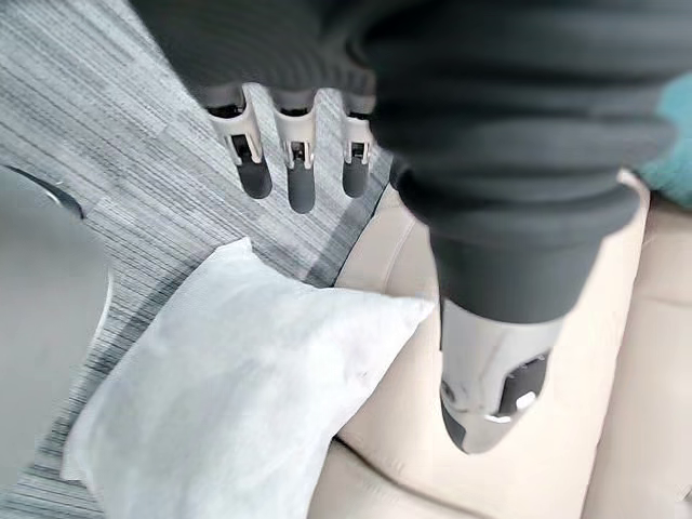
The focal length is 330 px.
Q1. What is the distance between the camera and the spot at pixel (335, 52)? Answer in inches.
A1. Approximately 2.5 in.

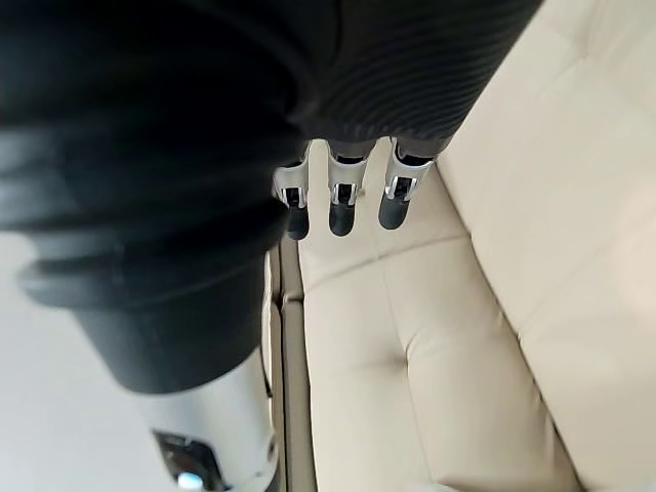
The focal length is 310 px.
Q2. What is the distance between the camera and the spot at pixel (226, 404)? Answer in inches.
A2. Approximately 2.6 in.

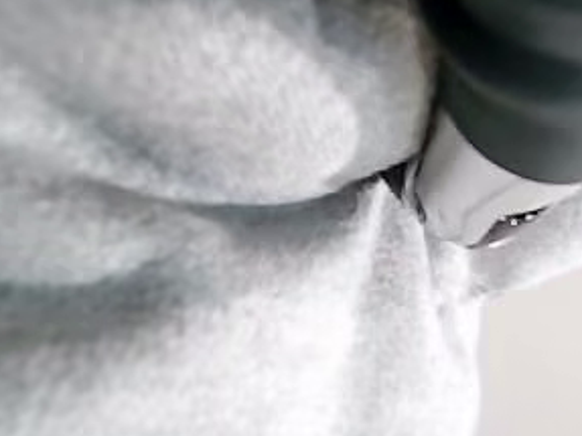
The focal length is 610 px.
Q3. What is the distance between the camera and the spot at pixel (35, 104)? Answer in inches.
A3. Approximately 3.3 in.

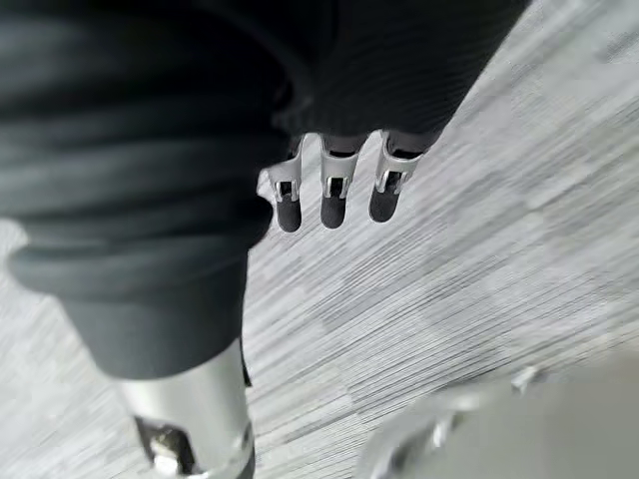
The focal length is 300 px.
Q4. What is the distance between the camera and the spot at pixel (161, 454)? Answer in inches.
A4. Approximately 2.7 in.

